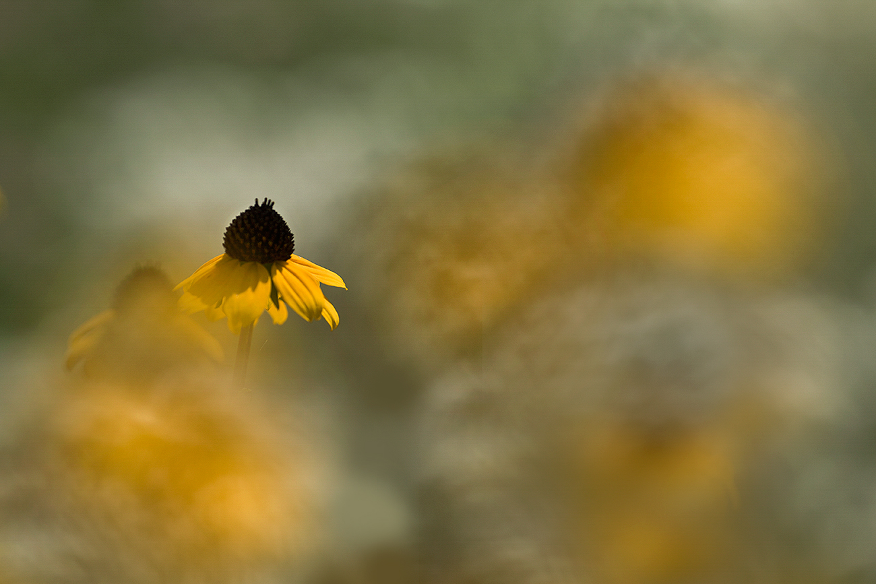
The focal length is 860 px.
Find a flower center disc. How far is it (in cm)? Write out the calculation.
Position in the image: (259, 236)
Endpoints: (225, 234), (294, 237)
Apparent size = sqrt((294 - 225)^2 + (237 - 234)^2) = 69 px
Actual size ≈ 1.7 cm
Distance = focal length * actual size / apparent size = 860 * 1.7 / 69 = 21.2 cm
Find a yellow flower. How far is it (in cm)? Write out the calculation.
Position in the image: (259, 276)
Endpoints: (180, 283), (342, 281)
Apparent size = sqrt((342 - 180)^2 + (283 - 281)^2) = 162 px
Actual size ≈ 4.0 cm
Distance = focal length * actual size / apparent size = 860 * 4.0 / 162 = 21.2 cm
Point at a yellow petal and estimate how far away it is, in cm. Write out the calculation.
Position in the image: (246, 294)
Endpoints: (235, 333), (255, 262)
Apparent size = sqrt((255 - 235)^2 + (333 - 262)^2) = 74 px
Actual size ≈ 1.7 cm
Distance = focal length * actual size / apparent size = 860 * 1.7 / 74 = 19.8 cm
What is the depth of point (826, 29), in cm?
29.5
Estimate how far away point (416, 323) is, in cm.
19.7
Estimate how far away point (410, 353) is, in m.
0.198
